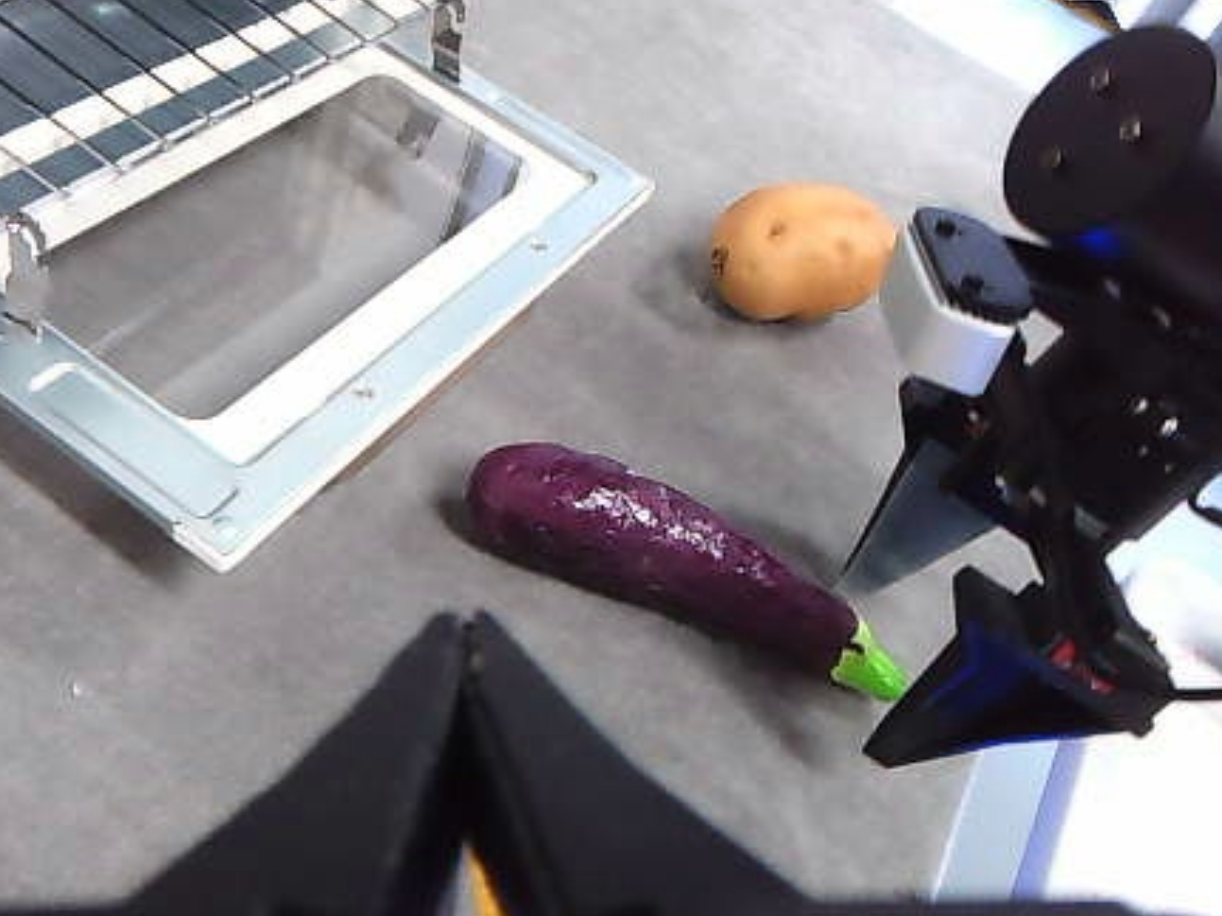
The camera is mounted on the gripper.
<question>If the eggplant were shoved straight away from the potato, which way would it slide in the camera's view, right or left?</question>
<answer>Left.</answer>
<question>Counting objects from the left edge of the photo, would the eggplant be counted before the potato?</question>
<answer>Yes.</answer>
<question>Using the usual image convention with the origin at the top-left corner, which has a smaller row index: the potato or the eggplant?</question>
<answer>The potato.</answer>
